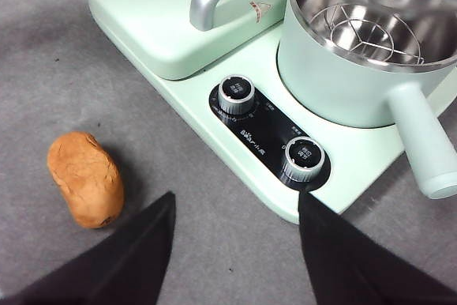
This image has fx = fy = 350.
Query: Is the gripper going to be short of the potato even after moving 12 cm in the direction it points? True or false?
Result: true
Query: How far should you strafe to line up with the potato? [centimeters]
Result: 13.0 cm to the left
